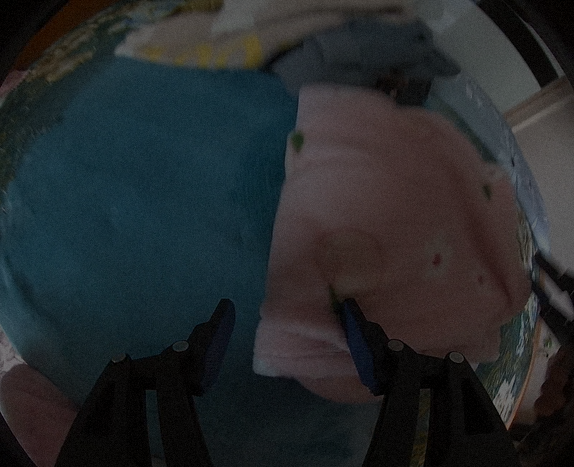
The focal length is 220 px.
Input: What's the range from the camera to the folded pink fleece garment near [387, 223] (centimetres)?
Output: 12.8 cm
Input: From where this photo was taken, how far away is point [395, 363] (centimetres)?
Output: 6.2 cm
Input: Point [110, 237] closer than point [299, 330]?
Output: no
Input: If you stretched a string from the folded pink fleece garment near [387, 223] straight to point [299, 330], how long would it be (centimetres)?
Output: 8.4 cm
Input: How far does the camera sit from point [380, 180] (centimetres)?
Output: 13.2 cm
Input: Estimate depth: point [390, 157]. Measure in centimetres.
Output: 13.8 cm
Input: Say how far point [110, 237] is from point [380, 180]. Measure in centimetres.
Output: 19.8 cm
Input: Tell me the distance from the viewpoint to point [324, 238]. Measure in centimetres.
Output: 12.5 cm
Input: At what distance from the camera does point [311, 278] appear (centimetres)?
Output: 11.8 cm
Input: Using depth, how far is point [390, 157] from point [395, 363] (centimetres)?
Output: 13.5 cm
